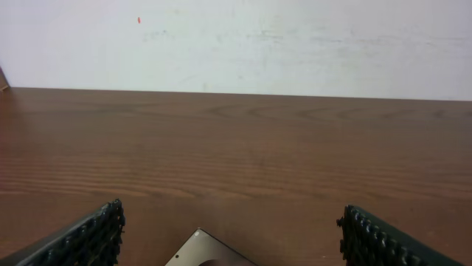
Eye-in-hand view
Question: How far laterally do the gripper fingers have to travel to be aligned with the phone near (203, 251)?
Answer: 0.035 m to the left or so.

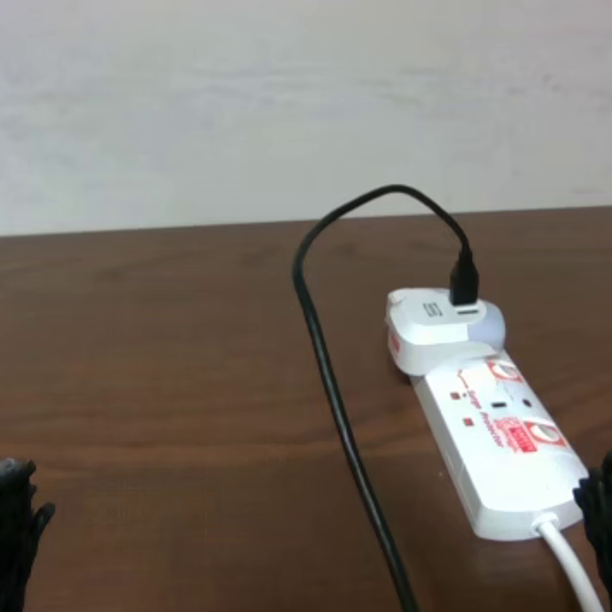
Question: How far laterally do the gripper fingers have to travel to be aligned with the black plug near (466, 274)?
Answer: 0.103 m to the right or so.

